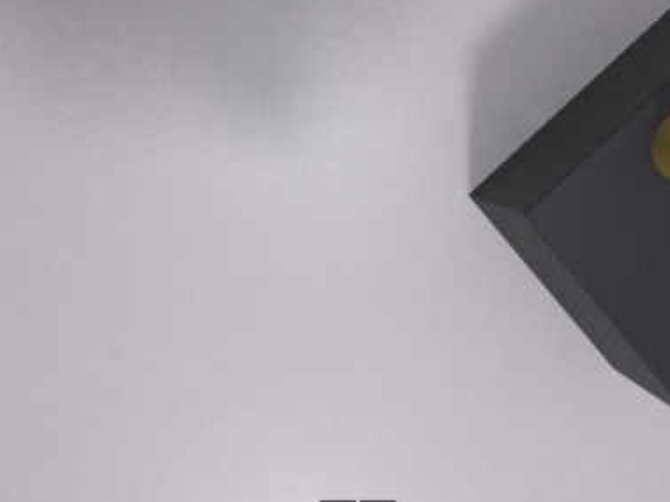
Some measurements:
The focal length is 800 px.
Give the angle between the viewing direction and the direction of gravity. 12°.
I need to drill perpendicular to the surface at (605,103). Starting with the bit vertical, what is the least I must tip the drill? 90°.
